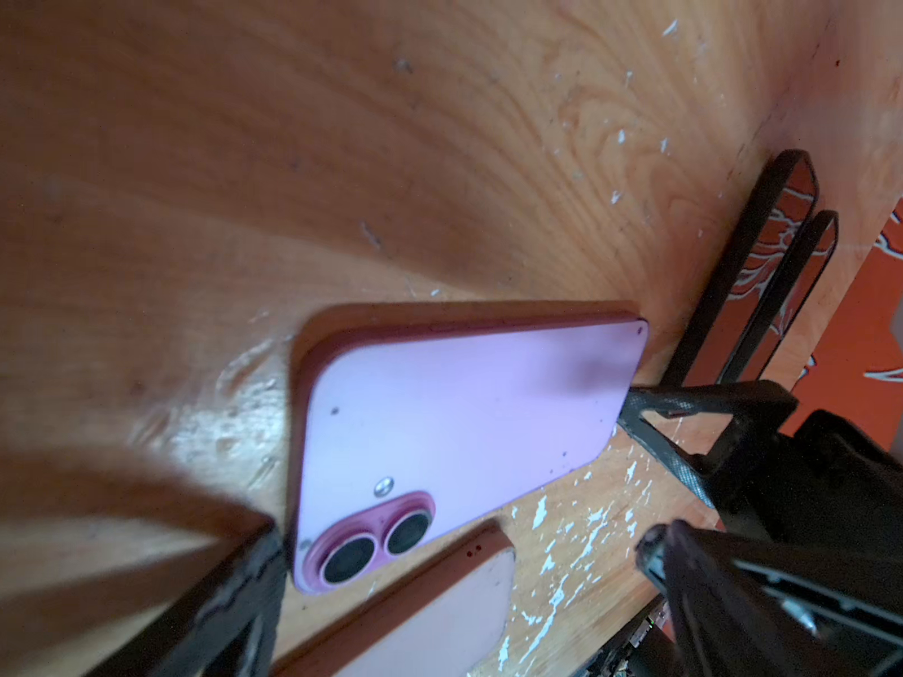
1. How much farther forward along the tool axis is the phone @ column 445, row 417 than the fingertips?
[A] 24 millimetres
[B] 12 millimetres
[C] 49 millimetres
[D] 6 millimetres
A
2. Tell me how to nudge the arm so it's aiming right at the phone @ column 445, row 417. [millimetres]
Left by 5 millimetres / up by 18 millimetres
